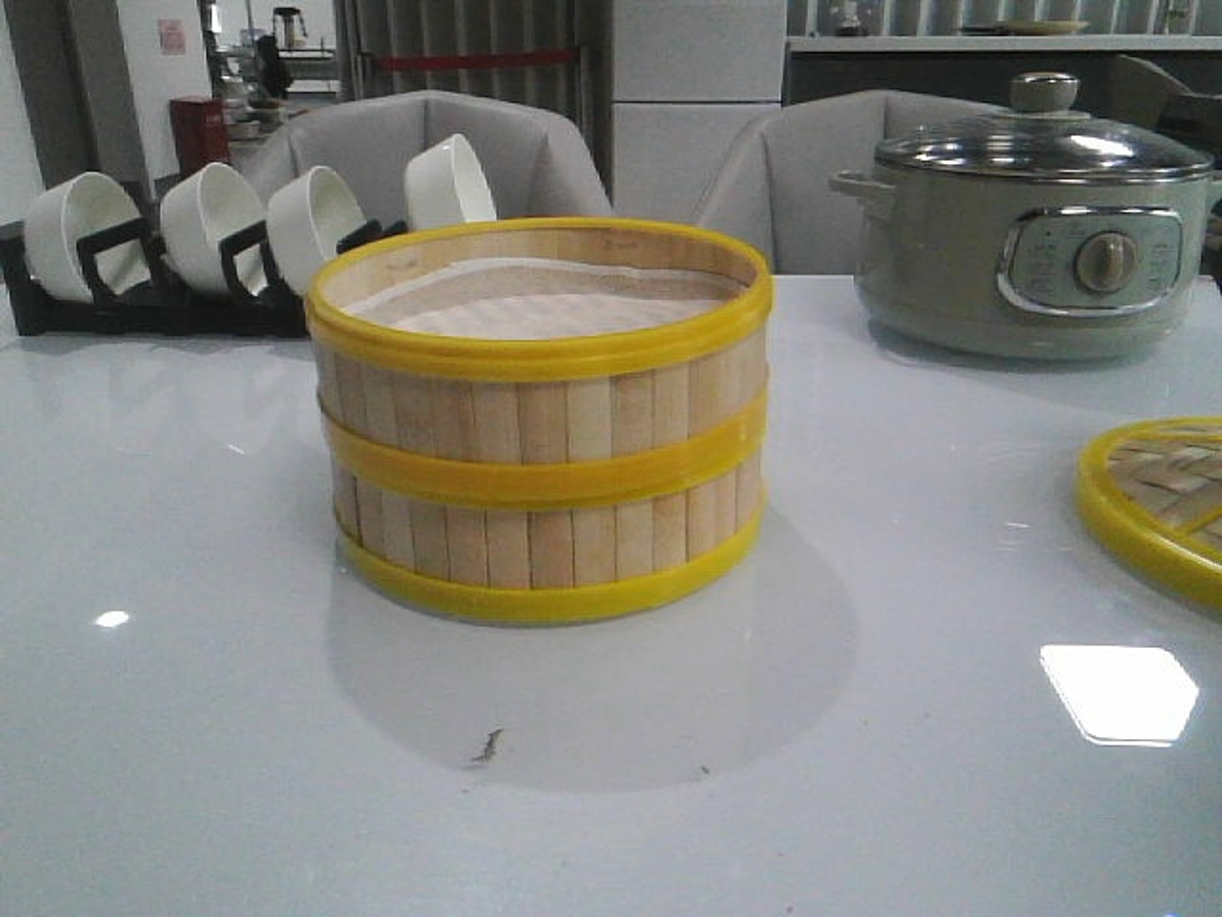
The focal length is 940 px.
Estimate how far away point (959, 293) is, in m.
0.672
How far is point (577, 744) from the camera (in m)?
0.342
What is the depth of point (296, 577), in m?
0.443
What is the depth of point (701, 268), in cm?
50.9
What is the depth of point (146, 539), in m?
0.476
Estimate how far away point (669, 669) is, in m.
0.381
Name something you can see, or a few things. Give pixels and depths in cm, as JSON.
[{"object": "glass pot lid with knob", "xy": [1043, 130], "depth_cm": 70.1}, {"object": "grey electric cooking pot", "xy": [1032, 230], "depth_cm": 63.3}, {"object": "black bowl rack", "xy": [270, 314], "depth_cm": 76.7}]
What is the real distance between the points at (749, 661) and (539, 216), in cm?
76.4
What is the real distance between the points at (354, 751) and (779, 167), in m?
0.920
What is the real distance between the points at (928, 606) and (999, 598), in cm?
3.4
